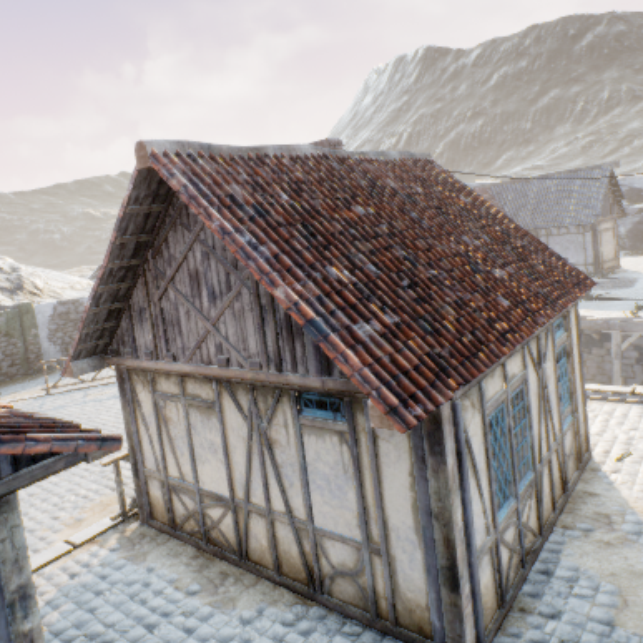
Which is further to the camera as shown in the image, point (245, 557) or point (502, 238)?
point (502, 238)

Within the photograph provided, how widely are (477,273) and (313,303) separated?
3744 millimetres

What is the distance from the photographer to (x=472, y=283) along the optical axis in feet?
25.7

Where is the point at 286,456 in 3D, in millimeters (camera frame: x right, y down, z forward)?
(-488, 1696, 6980)

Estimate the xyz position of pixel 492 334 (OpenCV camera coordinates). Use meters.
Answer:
(2.06, 0.12, 6.89)

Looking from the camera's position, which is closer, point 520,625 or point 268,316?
point 268,316

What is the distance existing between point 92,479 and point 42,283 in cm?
2397

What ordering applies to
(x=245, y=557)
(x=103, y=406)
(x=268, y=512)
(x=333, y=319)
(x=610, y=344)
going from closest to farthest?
1. (x=333, y=319)
2. (x=268, y=512)
3. (x=245, y=557)
4. (x=103, y=406)
5. (x=610, y=344)

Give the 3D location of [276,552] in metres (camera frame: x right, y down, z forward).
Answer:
(-0.66, 3.10, 7.45)

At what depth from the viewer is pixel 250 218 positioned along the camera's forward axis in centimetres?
600

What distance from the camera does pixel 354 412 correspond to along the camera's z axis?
6197 millimetres

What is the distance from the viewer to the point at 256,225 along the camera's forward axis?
5.97 metres

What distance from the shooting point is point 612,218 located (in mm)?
32604

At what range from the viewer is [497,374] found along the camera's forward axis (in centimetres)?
679

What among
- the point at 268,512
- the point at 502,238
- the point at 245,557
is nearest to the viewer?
the point at 268,512

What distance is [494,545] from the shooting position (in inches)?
261

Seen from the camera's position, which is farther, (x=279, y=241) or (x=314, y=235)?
(x=314, y=235)

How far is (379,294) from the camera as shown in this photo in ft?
20.2

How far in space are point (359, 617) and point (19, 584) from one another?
4.06 metres

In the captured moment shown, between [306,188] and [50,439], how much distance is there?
4650mm

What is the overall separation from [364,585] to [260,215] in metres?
4.57

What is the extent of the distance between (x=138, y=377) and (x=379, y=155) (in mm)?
6097

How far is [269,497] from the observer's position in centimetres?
733
